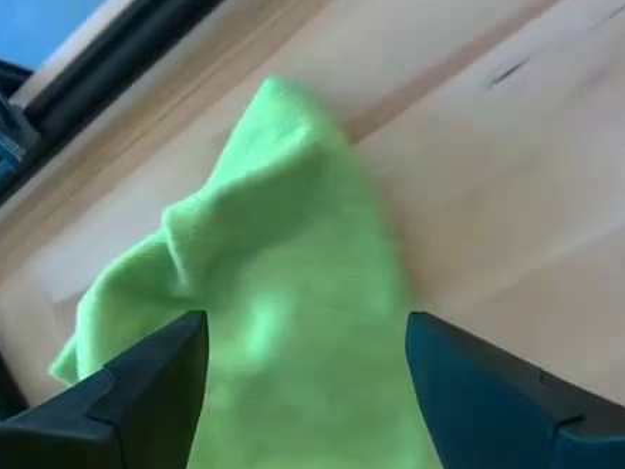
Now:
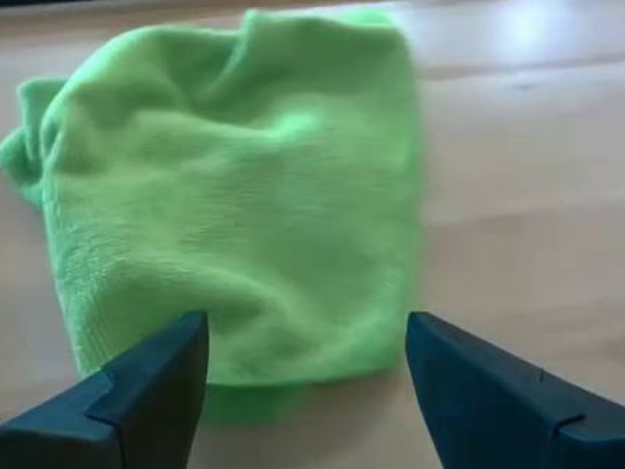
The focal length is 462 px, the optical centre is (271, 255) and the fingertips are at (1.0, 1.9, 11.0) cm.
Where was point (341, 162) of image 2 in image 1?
[323, 342]
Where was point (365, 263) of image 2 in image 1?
[387, 416]
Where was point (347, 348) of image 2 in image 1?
out of view
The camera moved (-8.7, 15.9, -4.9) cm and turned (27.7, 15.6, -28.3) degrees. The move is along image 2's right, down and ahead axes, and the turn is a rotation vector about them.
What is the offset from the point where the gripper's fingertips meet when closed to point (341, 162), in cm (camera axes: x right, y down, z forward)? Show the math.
Same point in image 1: (323, 342)
Lens distortion: small
With the camera's turn undone = (323, 342) rotated by (-27.7, -15.6, 28.3) degrees = (68, 601)
Shift in y = 601 − 162 = 439 px
Pixels from centre = 601 − 255 = 346 px
Depth = (focal length × move down − pixels from centre × move ahead) / shift = (462 × 15.9 − 346 × (-4.9)) / 439 = (7345.8 − (-1695.4)) / 439 = 9041.2 / 439 = 20.6 cm
Right of the camera = (x − centre x) × depth / focal length = (341 − 271) × 20.6 / 462 = 3.1 cm
Down from the camera = (y − centre y) × depth / focal length = (162 − 255) × 20.6 / 462 = -4.1 cm
Offset = (right, down, depth) − fingertips = (3.1, -4.1, 20.6) − (1.0, 1.9, 11.0) = (2.1, -6.0, 9.6) cm
Between the fingers? no
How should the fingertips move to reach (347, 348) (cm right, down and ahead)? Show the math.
Same point in image 1: out of view, so can't triangulate
Depth ≈ 16.6 cm
Right of the camera = (x − centre x) × depth / focal length = (347 − 271) × 16.6 / 462 = 2.7 cm
Down from the camera = (y − centre y) × depth / focal length = (348 − 255) × 16.6 / 462 = 3.3 cm
Offset = (right, down, depth) − fingertips = (2.7, 3.3, 16.6) − (1.0, 1.9, 11.0) = (1.7, 1.4, 5.6) cm
Between the fingers? no
